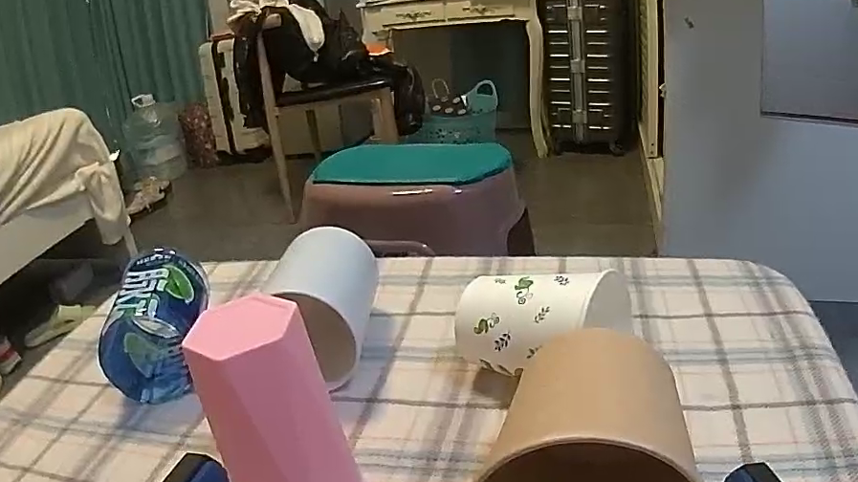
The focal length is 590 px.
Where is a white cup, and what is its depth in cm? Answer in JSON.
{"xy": [330, 314], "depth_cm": 31.7}
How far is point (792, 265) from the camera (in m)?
1.249
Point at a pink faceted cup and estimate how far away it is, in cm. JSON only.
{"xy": [273, 414], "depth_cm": 22.8}
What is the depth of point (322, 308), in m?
0.314
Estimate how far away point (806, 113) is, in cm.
112.5
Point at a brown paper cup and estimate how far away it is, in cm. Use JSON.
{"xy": [593, 476], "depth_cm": 25.6}
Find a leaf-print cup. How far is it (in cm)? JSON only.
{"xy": [538, 316], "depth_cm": 29.4}
